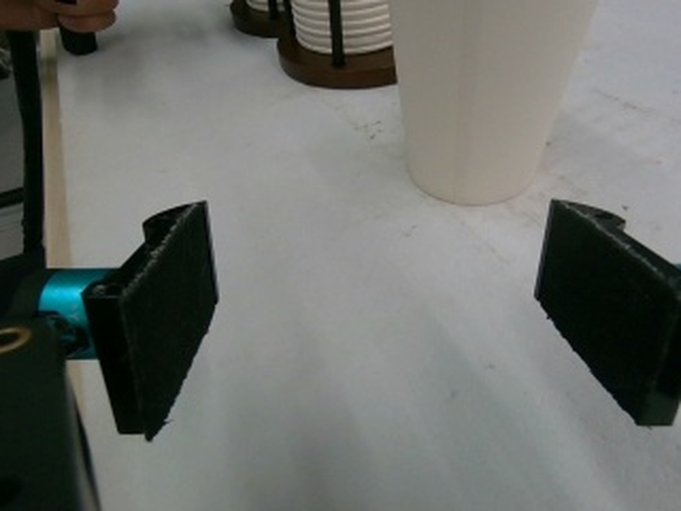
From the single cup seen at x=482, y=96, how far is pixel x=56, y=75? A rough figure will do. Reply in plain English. Estimated: 314 mm.
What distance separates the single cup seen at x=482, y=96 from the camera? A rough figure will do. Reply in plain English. Approximately 150 mm.
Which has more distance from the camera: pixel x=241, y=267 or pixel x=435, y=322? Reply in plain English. It would be pixel x=241, y=267.
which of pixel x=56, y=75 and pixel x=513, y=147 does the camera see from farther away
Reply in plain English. Pixel x=56, y=75 is deeper.
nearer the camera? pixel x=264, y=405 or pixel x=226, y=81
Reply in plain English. Pixel x=264, y=405 is the nearer one.
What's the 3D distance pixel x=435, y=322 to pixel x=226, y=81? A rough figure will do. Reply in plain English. About 219 mm, straight-line.
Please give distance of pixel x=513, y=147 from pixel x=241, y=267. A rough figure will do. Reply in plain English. 107 mm or so.
